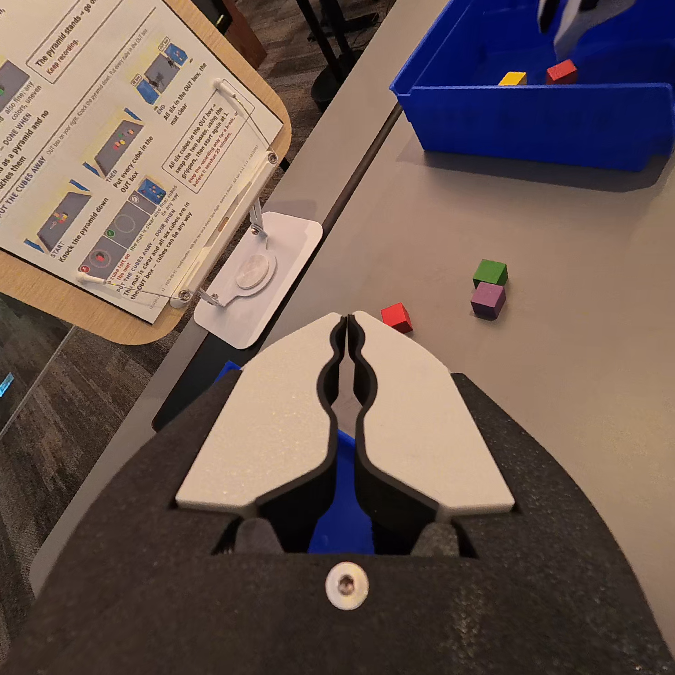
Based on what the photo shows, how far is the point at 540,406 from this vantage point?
309 mm

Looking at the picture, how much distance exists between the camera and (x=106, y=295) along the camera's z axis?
1.195 feet

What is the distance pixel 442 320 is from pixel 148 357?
188.0 cm

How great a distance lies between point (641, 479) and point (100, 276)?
50.2 centimetres

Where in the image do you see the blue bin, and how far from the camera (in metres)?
(537, 121), 0.356 metres

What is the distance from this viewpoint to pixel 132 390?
185.2 centimetres

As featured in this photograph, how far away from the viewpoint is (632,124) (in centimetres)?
30.4

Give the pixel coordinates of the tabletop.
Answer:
[592, 418]

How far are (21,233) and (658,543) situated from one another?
0.56 m

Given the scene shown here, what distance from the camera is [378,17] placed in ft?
6.96

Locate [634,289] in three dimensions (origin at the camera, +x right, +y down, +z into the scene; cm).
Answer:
(26.9, -4.4, 30.9)

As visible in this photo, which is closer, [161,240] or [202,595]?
[202,595]

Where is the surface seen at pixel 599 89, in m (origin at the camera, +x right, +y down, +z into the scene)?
(0.224, -0.212, 0.292)

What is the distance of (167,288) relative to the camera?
390 mm

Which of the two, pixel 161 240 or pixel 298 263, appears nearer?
pixel 161 240

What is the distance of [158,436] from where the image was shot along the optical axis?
0.08m

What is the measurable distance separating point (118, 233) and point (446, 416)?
1.285 feet

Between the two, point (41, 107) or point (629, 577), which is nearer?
point (629, 577)

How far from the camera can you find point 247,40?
2576 mm
